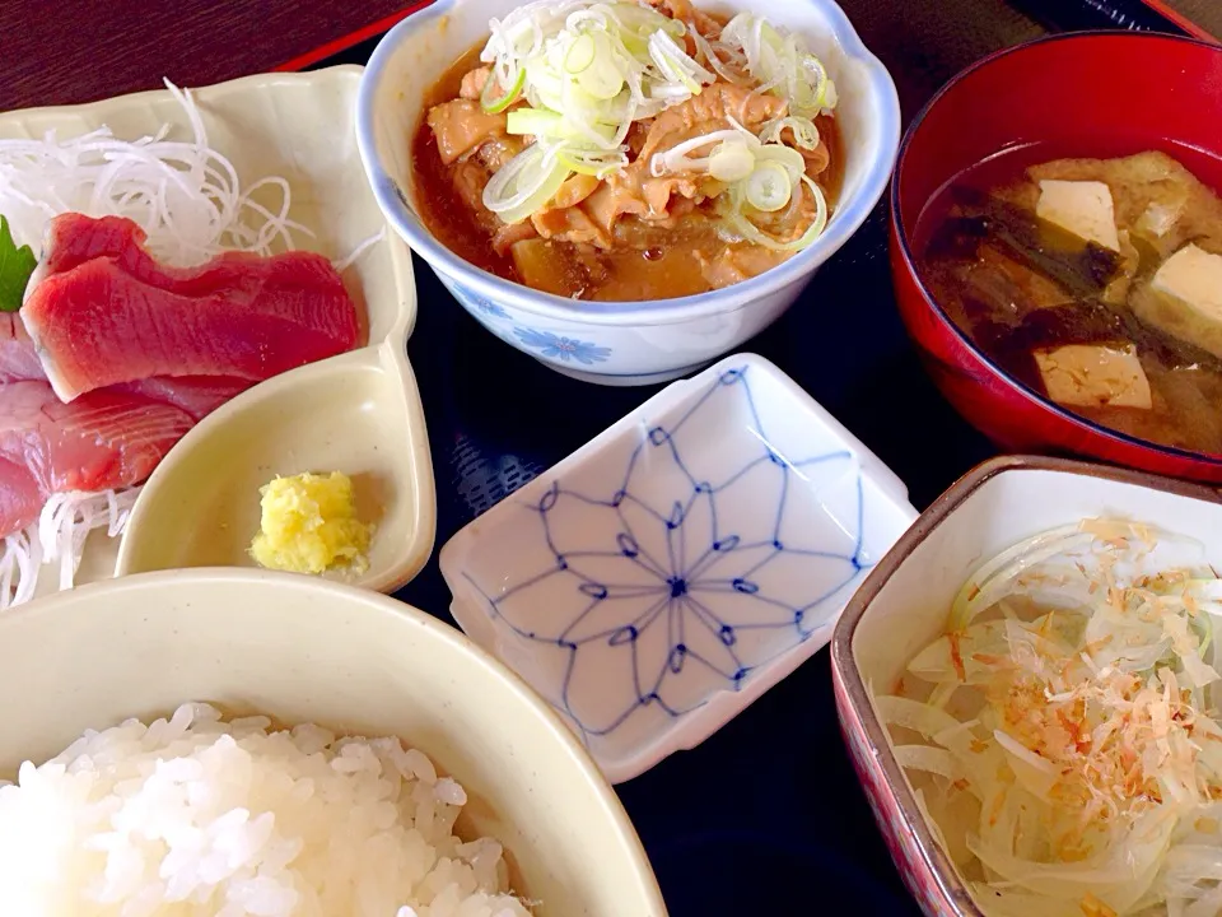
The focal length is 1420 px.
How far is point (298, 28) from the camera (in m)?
0.361
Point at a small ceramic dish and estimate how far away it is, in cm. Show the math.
Pixel: (677, 562)
Endpoints: (509, 665), (861, 443)
Apparent size = √((861 − 509)² + (665 − 443)²) = 416 px
True size ≈ 8.0 cm
Distance = focal length × true size ÷ apparent size = 1420 × 8.0 ÷ 416 = 27.3 cm
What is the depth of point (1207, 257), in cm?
29.1
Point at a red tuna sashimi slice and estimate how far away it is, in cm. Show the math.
Pixel: (177, 311)
Endpoints: (24, 306), (355, 319)
Apparent size = √((355 − 24)² + (319 − 306)²) = 331 px
True size ≈ 7.0 cm
Distance = focal length × true size ÷ apparent size = 1420 × 7.0 ÷ 331 = 30.0 cm
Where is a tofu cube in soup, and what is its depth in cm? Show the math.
Pixel: (1095, 376)
Endpoints: (1036, 364), (1148, 385)
Apparent size = √((1148 − 1036)² + (385 − 364)²) = 114 px
True size ≈ 2.2 cm
Distance = focal length × true size ÷ apparent size = 1420 × 2.2 ÷ 114 = 27.4 cm
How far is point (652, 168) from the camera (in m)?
0.275
